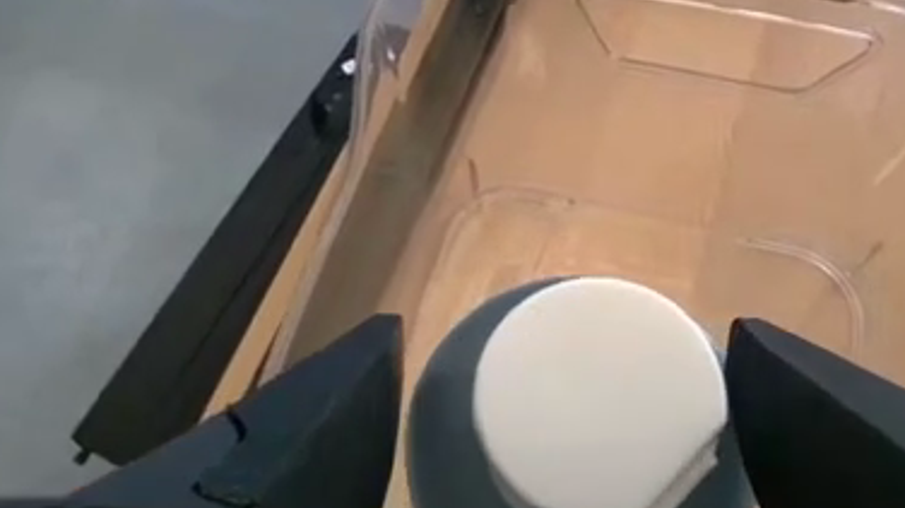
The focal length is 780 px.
Q: Robot, how far are your fingertips from the white cap? Answer in mm. Roughly is fine. Digits only.
A: 20
